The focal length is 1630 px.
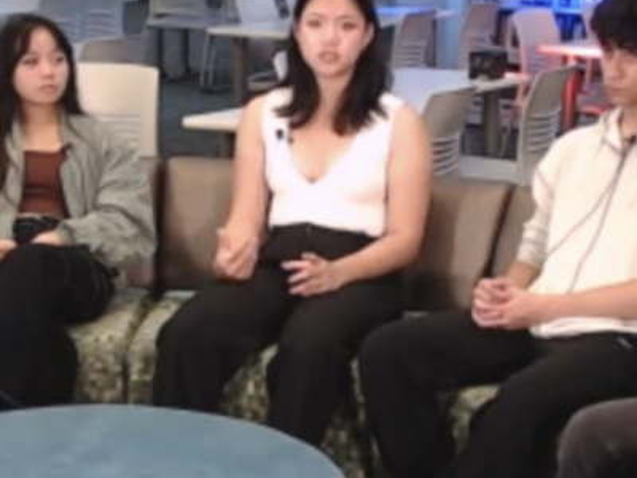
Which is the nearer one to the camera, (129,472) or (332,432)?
(129,472)

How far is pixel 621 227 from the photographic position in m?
3.39

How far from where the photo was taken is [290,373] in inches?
137

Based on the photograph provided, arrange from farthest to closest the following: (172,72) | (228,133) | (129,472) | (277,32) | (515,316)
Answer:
(172,72) > (277,32) > (228,133) > (515,316) > (129,472)

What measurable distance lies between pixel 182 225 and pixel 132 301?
28 centimetres

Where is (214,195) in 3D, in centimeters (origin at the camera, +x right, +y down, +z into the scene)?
(-27, -11, 424)

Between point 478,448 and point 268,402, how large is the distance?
0.59 meters

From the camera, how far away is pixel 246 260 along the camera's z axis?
383 cm

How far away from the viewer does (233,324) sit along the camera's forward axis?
362cm

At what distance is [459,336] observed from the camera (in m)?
3.45

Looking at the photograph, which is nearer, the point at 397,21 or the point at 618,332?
the point at 618,332

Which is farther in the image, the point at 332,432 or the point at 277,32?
the point at 277,32

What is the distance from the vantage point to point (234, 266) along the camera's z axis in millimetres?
3822

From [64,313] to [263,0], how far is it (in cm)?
551

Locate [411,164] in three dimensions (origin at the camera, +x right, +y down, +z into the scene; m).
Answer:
(0.22, -0.17, 3.81)

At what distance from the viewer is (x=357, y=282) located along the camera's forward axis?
12.2ft

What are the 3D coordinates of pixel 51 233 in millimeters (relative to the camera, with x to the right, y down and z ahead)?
(-644, -13, 3923)

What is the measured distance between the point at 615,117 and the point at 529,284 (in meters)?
0.41

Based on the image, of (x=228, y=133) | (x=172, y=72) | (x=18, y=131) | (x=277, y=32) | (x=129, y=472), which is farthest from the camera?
(x=172, y=72)

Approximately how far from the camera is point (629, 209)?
3.40 metres

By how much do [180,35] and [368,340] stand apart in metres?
9.39

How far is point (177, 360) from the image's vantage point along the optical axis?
3.59m

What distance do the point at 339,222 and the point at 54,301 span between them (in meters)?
0.69
